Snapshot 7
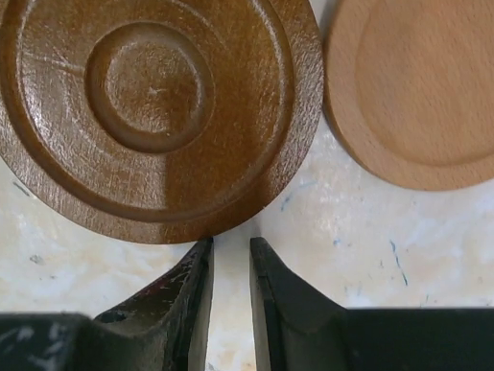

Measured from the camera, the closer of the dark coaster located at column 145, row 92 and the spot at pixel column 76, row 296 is the dark coaster located at column 145, row 92.
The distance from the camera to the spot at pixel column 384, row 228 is 150 millimeters.
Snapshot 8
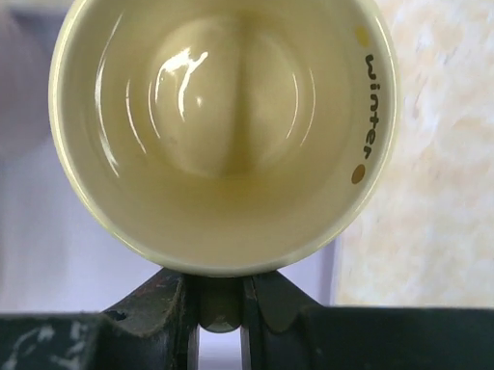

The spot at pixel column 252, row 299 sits 88 millimeters from the camera.
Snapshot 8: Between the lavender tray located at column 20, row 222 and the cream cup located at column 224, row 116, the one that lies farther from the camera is the lavender tray.
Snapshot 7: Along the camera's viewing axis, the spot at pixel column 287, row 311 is 75 millimeters out.
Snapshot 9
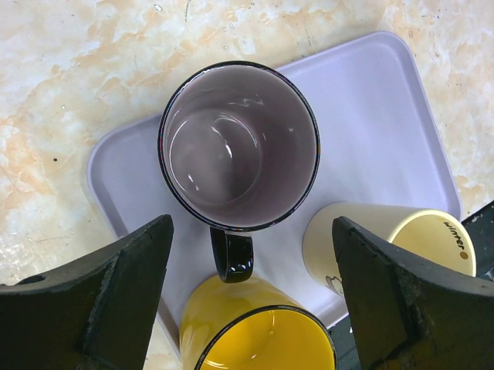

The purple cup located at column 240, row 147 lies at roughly 237 millimeters from the camera.
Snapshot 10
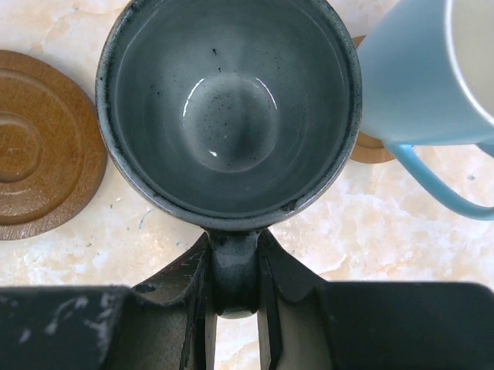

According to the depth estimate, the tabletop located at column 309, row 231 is 215 millimeters from the camera.
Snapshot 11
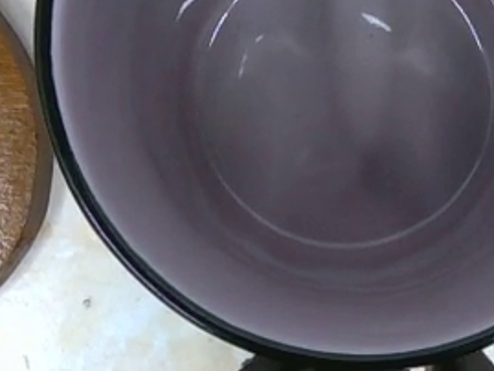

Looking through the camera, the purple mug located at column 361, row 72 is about 155 millimeters away.
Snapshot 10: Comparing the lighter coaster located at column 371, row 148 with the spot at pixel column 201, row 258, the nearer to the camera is the spot at pixel column 201, row 258.
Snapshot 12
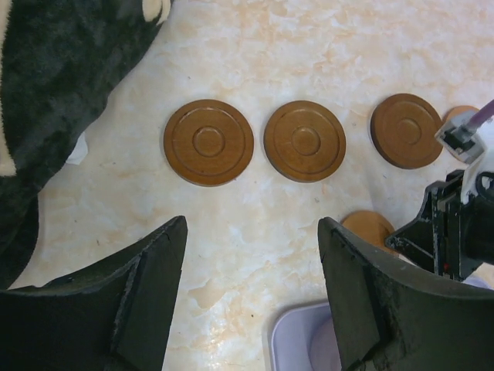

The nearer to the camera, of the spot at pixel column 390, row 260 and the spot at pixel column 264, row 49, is the spot at pixel column 390, row 260.
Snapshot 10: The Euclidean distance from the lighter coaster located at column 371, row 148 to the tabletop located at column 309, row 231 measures 73 millimeters.
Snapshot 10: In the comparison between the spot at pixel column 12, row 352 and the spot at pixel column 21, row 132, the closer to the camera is the spot at pixel column 12, row 352.
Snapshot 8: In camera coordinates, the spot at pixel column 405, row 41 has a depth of 251 millimeters.
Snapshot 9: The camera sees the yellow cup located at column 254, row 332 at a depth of 239 millimeters.
